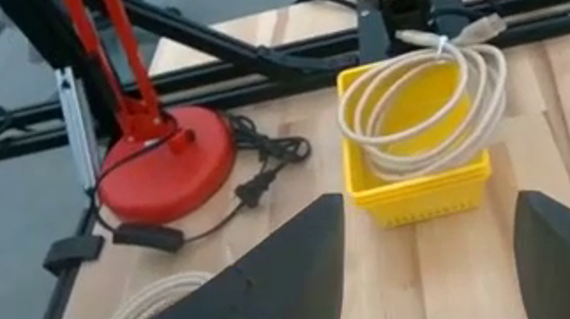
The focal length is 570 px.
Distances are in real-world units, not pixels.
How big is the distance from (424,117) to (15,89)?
2562 millimetres

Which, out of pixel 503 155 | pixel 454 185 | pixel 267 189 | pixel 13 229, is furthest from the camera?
pixel 13 229

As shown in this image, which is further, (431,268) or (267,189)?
(267,189)

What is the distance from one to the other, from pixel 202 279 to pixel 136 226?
0.096 metres

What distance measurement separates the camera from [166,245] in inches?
22.04

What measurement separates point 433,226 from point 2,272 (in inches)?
18.49

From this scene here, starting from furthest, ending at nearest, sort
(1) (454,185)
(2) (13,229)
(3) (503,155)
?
1. (2) (13,229)
2. (3) (503,155)
3. (1) (454,185)

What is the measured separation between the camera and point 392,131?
20.58 inches

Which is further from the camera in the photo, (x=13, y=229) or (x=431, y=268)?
(x=13, y=229)

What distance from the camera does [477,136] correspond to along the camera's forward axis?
16.51 inches

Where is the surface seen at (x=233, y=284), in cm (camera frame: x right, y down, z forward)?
(-0.6, 1.5, 7.0)

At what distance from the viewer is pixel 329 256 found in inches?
3.26

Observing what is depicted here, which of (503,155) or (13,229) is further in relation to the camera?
(13,229)

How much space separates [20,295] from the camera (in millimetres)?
642

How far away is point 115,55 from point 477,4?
396mm

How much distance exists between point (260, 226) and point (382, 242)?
0.403 feet

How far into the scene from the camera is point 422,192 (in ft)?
1.468

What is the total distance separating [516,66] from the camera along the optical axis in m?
0.567

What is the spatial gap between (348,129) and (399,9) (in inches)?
6.96

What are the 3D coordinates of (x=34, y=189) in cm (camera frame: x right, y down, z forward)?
(-29.9, 3.4, 75.6)

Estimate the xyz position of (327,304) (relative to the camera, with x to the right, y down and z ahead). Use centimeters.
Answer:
(0.7, 2.1, 8.5)

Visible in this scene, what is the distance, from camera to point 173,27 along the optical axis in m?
0.604

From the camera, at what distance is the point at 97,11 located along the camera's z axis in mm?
535
